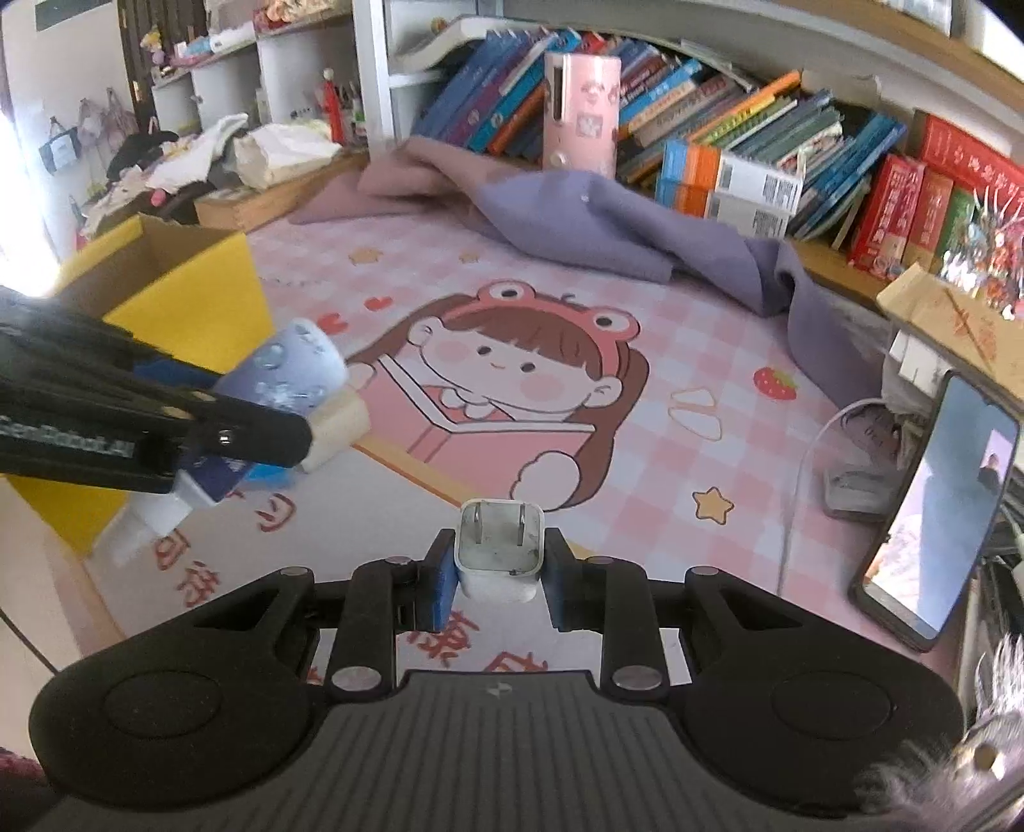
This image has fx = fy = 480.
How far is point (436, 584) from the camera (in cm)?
9.7
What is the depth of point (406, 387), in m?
0.32
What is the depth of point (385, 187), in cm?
49.5
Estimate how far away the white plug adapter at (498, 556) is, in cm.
13.0
